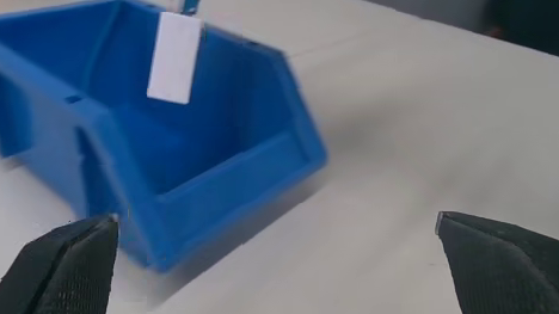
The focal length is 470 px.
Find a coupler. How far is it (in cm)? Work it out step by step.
Position in the image: (174, 56)
Edge pixels: (152, 54), (195, 61)
Size in pixels = √((195 - 152)² + (61 - 54)²) = 44 px
Physical size ≈ 1.8 cm
Depth = focal length · physical size / size in pixels = 470 · 1.8 / 44 = 19.2 cm
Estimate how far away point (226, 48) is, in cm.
25.9
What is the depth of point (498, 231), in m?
0.083
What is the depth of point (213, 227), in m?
0.204
